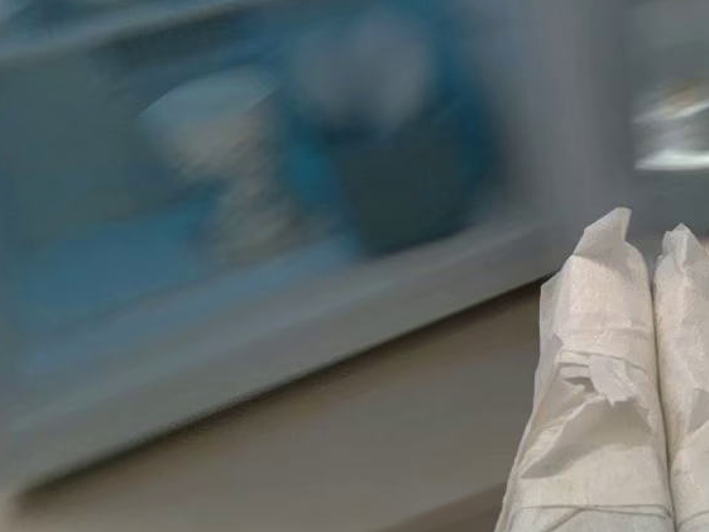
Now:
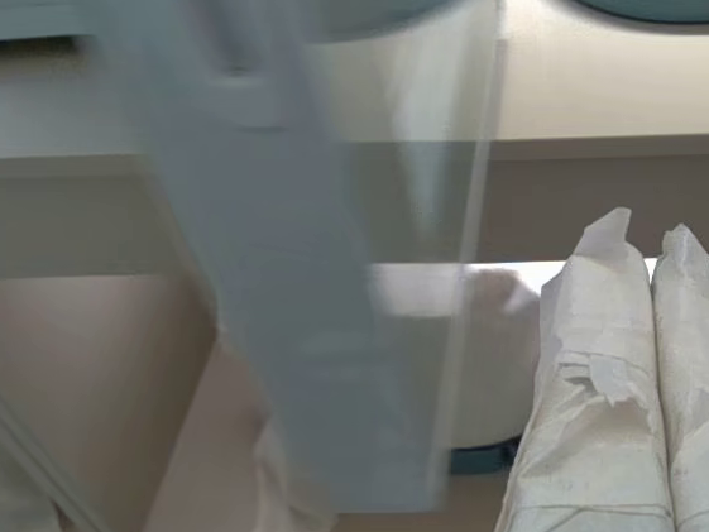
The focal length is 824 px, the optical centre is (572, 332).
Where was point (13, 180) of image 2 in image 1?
out of view
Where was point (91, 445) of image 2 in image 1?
out of view
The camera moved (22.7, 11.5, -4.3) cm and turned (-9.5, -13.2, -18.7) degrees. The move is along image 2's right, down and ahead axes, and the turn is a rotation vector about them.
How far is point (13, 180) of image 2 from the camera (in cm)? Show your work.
Same point in image 1: out of view, so can't triangulate
Depth by eye ≈ 48.5 cm
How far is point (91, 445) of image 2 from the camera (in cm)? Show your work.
Same point in image 1: out of view, so can't triangulate
Depth by eye ≈ 77.9 cm
